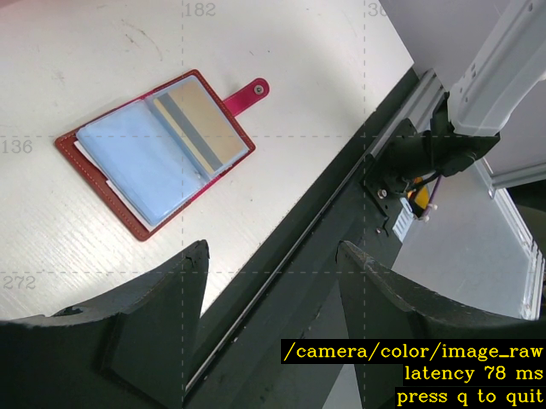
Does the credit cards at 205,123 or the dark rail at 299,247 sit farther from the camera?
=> the dark rail
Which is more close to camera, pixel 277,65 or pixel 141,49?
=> pixel 141,49
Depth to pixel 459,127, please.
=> 39.3 cm
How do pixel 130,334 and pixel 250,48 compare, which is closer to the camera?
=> pixel 130,334
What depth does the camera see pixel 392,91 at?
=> 58.9 cm
